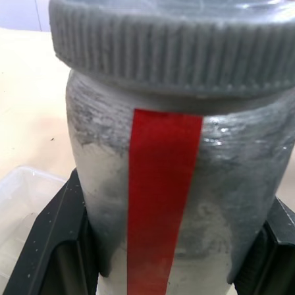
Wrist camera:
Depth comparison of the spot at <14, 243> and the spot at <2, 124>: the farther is the spot at <2, 124>.
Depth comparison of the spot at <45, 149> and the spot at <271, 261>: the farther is the spot at <45, 149>.
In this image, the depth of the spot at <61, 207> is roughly 7 centimeters.
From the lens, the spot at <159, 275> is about 6 centimeters away.
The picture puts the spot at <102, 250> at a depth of 6 centimeters.
